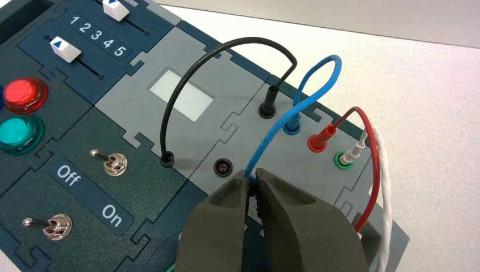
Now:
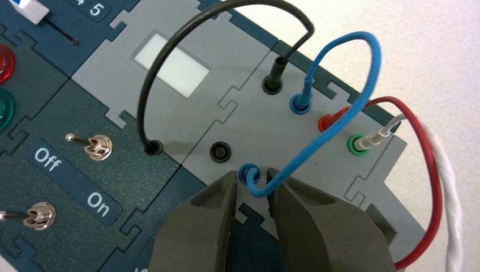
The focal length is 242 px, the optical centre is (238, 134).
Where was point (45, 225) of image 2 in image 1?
[61, 236]
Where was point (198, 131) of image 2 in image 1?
[204, 150]
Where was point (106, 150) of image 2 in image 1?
[121, 167]
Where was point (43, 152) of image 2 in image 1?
[65, 169]
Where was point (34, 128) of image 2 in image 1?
[59, 148]
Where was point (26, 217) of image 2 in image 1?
[46, 226]
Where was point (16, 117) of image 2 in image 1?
[44, 138]
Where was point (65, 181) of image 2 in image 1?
[83, 195]
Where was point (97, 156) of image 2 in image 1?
[113, 171]
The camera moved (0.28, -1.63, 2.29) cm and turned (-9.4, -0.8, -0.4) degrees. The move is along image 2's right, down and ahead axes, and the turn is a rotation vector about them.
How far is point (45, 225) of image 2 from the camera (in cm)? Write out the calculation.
Same point in image 1: (61, 236)
Lens distortion: small
Corrected for the turn = (61, 236) rotated by (9.4, 0.8, 0.4) degrees = (75, 190)
Disparity in y = 190 − 225 = -35 px
Pixels from centre = 190 − 134 = 56 px
Depth = (focal length × move down − pixels from centre × move ahead) ÷ disparity = (242 × (-1.63) − 56 × 2.29) ÷ (-35) = (-394.46 − 128.24) ÷ (-35) = -522.7 ÷ (-35) = 14.9 cm
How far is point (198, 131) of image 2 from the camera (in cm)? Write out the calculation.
Same point in image 1: (204, 150)
Lens distortion: small
Corrected for the turn = (204, 150) rotated by (9.4, 0.8, 0.4) degrees = (207, 110)
Disparity in y = 110 − 131 = -21 px
Pixels from centre = 110 − 134 = -24 px
Depth = (focal length × move down − pixels from centre × move ahead) ÷ disparity = (242 × (-1.63) − (-24) × 2.29) ÷ (-21) = (-394.46 − (-54.96)) ÷ (-21) = -339.5 ÷ (-21) = 16.2 cm
